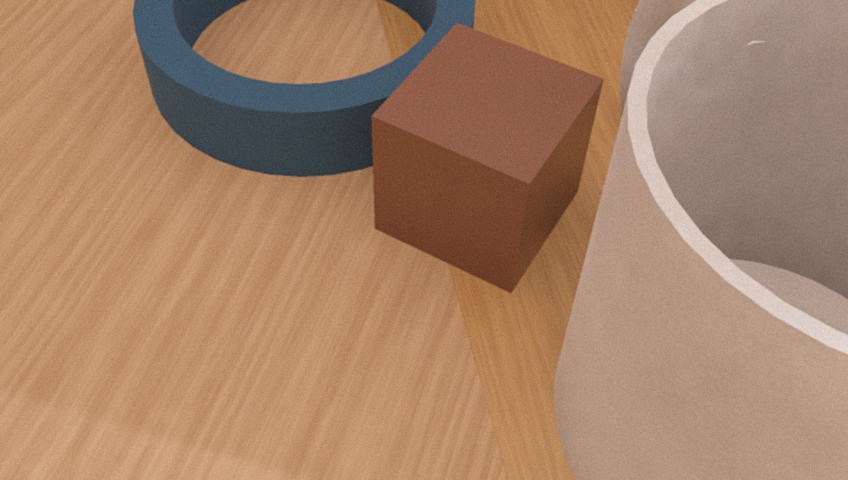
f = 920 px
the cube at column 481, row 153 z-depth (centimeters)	20.5
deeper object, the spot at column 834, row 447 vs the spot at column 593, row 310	spot at column 593, row 310
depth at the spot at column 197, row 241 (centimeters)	23.9
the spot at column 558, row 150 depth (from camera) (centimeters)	21.1
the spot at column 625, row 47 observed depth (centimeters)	22.1
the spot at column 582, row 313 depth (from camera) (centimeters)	17.9
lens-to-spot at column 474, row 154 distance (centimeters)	20.5
